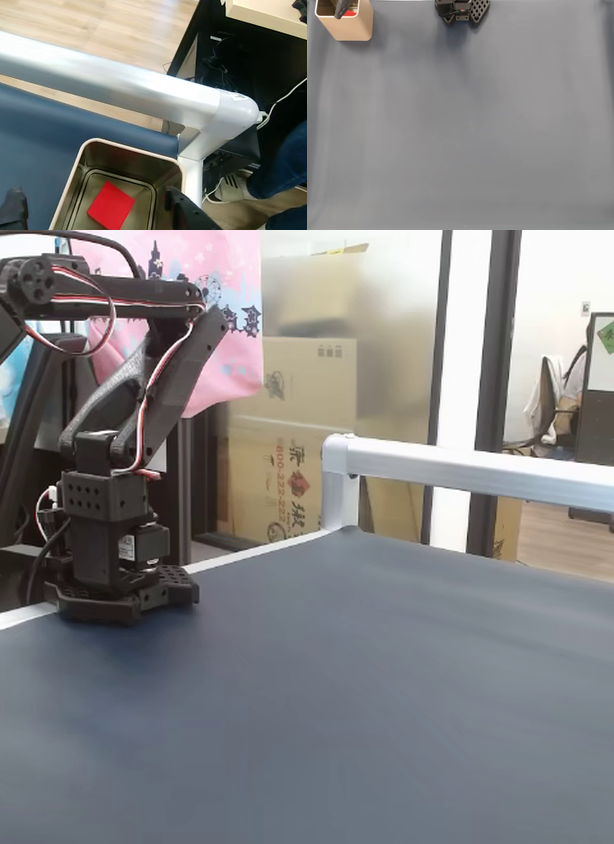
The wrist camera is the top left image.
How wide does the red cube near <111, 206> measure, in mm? 32
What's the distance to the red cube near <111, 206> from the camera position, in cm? 18.6
